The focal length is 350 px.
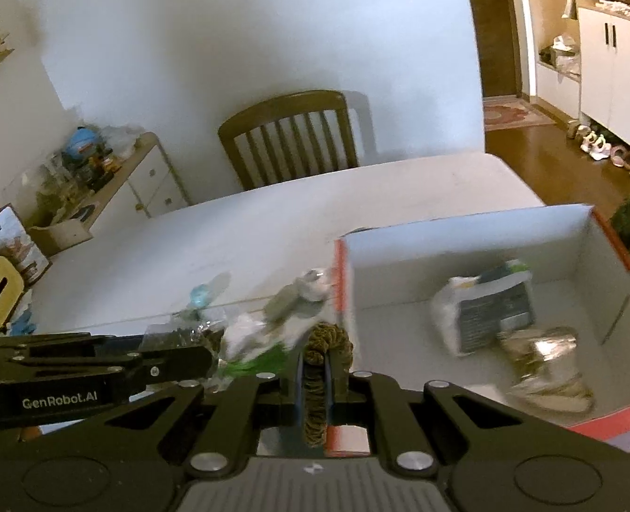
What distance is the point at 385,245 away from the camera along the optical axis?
34.1 centimetres

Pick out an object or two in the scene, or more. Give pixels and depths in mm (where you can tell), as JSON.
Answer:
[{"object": "shiny foil packet", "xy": [545, 360], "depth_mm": 249}, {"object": "brown scrunchie", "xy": [318, 402]}, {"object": "white packet", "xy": [483, 308], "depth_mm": 310}, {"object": "wooden chair", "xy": [289, 135], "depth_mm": 1204}]

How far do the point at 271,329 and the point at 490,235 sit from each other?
27.2 cm

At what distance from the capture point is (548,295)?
335 mm

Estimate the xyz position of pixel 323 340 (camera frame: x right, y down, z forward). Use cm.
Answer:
(0.3, 3.3, 13.6)

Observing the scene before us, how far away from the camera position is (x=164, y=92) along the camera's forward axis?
1.14 meters

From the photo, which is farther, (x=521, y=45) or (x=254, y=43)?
(x=521, y=45)

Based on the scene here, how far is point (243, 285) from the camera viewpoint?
1.619 feet

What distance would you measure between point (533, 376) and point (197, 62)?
1303 millimetres

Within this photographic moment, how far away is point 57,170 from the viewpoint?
1.00m

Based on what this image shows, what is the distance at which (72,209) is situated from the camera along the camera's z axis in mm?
966

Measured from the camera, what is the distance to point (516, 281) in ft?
1.01

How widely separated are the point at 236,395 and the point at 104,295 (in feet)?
2.07

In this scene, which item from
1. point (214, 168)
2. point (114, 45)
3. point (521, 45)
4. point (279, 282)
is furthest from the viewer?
point (521, 45)

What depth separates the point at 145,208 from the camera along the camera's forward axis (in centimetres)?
111.3

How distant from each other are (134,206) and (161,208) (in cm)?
16.8

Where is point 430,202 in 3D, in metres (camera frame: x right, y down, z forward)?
(0.178, -0.085, 0.521)

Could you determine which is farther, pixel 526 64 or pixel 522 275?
pixel 526 64
